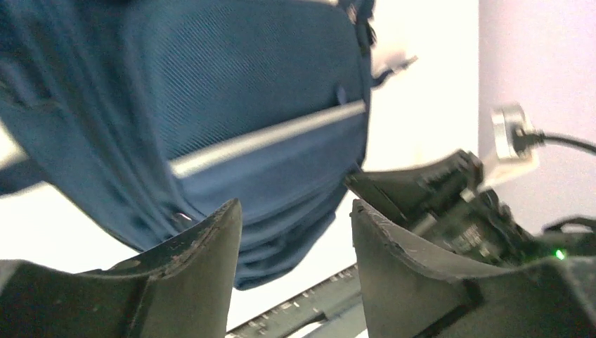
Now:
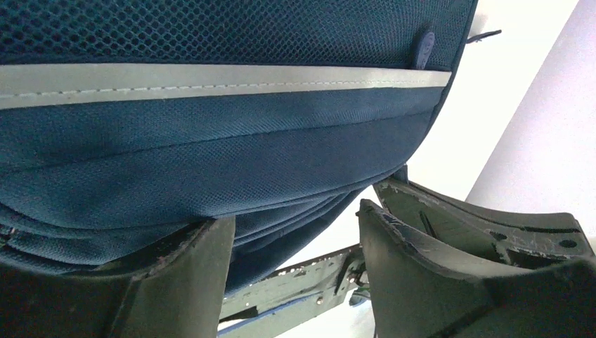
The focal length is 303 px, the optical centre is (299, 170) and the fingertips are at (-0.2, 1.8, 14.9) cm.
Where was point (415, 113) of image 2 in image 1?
[350, 131]
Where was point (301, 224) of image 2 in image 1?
[317, 218]
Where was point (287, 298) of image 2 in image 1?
[346, 302]
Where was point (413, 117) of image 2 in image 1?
[350, 133]
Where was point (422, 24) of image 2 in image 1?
[334, 84]
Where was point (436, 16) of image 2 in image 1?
[340, 77]
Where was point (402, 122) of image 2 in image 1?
[347, 136]
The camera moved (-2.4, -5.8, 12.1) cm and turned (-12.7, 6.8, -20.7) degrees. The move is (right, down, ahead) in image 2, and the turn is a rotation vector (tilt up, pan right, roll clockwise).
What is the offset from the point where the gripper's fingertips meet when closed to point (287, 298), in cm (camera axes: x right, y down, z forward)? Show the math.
In image 1: (346, 302)
Lens distortion: small
With the camera's turn undone = (346, 302) rotated by (12.7, -6.8, 20.7) degrees = (274, 230)
Shift in y = 230 - 298 = -68 px
Pixels from centre = 230 - 170 = 60 px
Depth = (focal length * move down - pixels from centre * move ahead) / shift = (303 * (-5.8) - 60 * 12.1) / (-68) = (-1757.4 - 726) / (-68) = -2483.4 / (-68) = 36.5 cm
Right of the camera = (x - centre x) * depth / focal length = (287 - 299) * 36.5 / 303 = -1.4 cm
Down from the camera = (y - centre y) * depth / focal length = (298 - 170) * 36.5 / 303 = 15.4 cm
Offset = (right, down, depth) - fingertips = (-1.4, 15.4, 36.5) - (-0.2, 1.8, 14.9) = (-1.2, 13.6, 21.6) cm
Would the fingertips close on that exact spot? no
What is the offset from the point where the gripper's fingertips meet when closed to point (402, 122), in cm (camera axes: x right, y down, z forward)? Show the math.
In image 1: (347, 136)
Lens distortion: small
With the camera's turn undone = (347, 136) rotated by (12.7, -6.8, 20.7) degrees = (334, 81)
Shift in x = 334 - 402 = -68 px
Pixels from centre = 334 - 299 = 35 px
Depth = (focal length * move right - pixels from centre * move ahead) / shift = (303 * (-2.4) - 35 * 12.1) / (-68) = (-727.2 - 423.5) / (-68) = -1150.7 / (-68) = 16.9 cm
Right of the camera = (x - centre x) * depth / focal length = (402 - 299) * 16.9 / 303 = 5.7 cm
Down from the camera = (y - centre y) * depth / focal length = (122 - 170) * 16.9 / 303 = -2.7 cm
Offset = (right, down, depth) - fingertips = (5.7, -2.7, 16.9) - (-0.2, 1.8, 14.9) = (5.9, -4.5, 2.0) cm
Would the fingertips close on that exact spot? no
